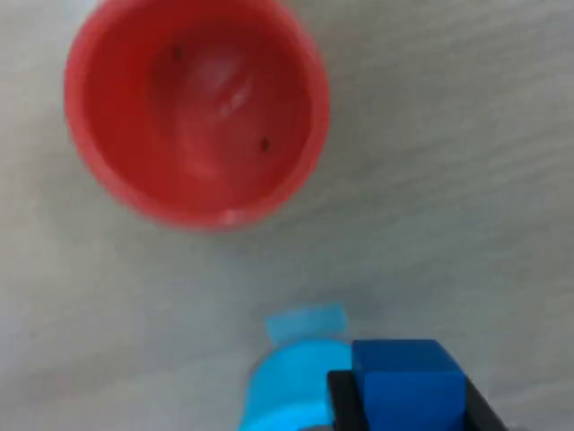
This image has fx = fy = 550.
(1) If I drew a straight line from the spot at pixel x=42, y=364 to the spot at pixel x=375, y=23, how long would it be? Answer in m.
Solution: 0.256 m.
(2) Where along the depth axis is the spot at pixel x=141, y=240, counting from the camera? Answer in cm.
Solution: 29.1 cm.
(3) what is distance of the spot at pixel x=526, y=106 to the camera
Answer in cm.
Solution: 26.6 cm.
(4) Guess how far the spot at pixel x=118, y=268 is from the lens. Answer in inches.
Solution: 11.6 in.
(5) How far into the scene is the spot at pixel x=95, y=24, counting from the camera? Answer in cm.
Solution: 18.9 cm.
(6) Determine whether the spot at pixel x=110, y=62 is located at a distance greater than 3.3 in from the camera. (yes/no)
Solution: Yes.
